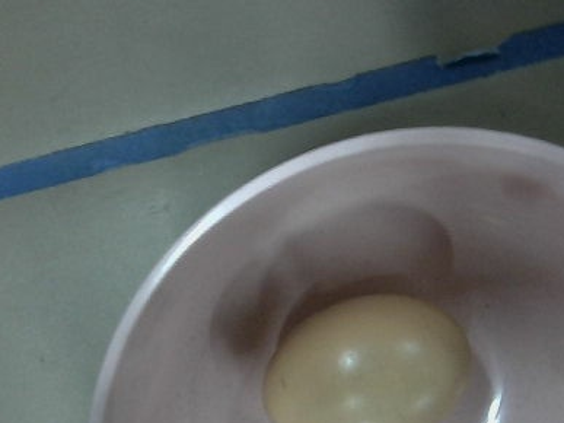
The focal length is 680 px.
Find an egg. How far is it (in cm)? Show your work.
Location: (370, 371)
Endpoints: (265, 409), (467, 342)
Span in the image = √((467 − 265)² + (409 − 342)²) = 213 px
Actual span ≈ 5.8 cm
Depth = focal length × actual span / span in the image = 680 × 5.8 / 213 = 18.5 cm
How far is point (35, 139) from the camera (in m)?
0.209
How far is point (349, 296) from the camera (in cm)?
20.5
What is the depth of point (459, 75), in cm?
20.2
